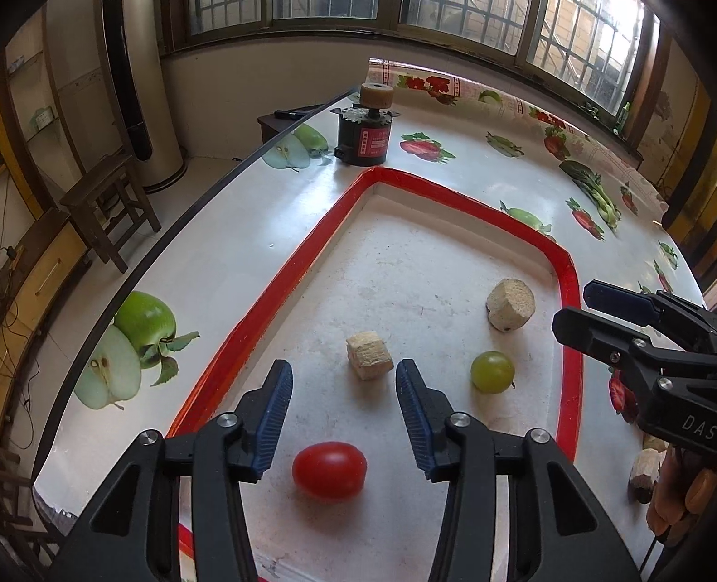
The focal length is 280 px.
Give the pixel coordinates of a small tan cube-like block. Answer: (369, 355)
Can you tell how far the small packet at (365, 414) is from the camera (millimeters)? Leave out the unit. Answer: Not found
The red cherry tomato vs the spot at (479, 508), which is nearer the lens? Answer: spot at (479, 508)
